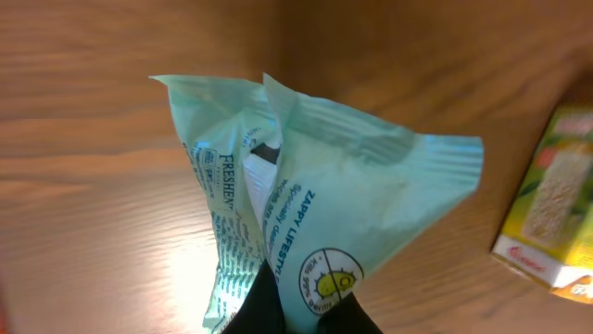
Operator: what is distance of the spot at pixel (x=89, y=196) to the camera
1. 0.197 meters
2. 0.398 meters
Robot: 1
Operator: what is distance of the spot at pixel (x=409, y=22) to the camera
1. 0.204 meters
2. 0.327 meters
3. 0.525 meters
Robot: 1
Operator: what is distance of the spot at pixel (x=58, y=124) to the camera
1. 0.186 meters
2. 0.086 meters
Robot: 1
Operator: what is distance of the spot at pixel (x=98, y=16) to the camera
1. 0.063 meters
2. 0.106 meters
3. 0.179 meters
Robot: 3
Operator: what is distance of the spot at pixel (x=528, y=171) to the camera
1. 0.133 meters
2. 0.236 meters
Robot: 2
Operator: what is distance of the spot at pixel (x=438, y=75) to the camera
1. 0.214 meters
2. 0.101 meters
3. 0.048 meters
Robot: 1
